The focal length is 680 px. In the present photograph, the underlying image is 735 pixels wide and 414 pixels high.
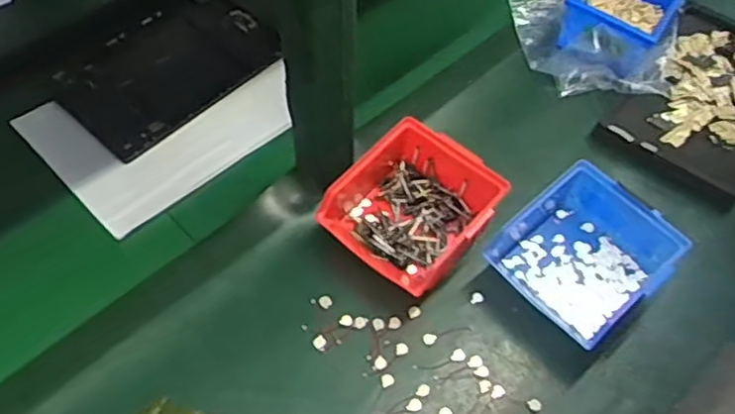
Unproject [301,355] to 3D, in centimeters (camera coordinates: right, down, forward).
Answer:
(-5.5, 12.4, 57.2)

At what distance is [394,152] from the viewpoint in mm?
672

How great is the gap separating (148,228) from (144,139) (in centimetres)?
11.3

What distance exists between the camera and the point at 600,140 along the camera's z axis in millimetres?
681

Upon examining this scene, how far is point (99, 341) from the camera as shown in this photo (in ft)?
1.924

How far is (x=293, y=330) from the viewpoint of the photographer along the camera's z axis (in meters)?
0.583

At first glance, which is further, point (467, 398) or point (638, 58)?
point (638, 58)

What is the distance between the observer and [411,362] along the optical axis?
570 millimetres

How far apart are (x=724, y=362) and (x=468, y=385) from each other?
218mm

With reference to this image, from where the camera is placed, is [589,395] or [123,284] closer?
[589,395]

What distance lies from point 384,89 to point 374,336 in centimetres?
29.6

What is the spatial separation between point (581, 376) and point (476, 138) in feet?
0.907

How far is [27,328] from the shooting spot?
0.622m

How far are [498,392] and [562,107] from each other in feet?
1.035

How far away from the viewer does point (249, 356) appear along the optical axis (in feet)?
1.887

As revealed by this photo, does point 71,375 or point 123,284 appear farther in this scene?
point 123,284

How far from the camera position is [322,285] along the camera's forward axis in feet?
1.995

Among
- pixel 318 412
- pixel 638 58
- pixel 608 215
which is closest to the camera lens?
pixel 318 412

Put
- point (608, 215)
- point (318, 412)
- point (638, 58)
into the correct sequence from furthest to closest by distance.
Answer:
point (638, 58), point (608, 215), point (318, 412)

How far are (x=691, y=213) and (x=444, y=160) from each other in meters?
0.239

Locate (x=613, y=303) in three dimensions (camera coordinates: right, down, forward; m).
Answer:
(0.214, 0.084, 0.591)

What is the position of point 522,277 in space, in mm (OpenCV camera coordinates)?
(139, 64, 611)

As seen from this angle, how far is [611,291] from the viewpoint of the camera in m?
0.600
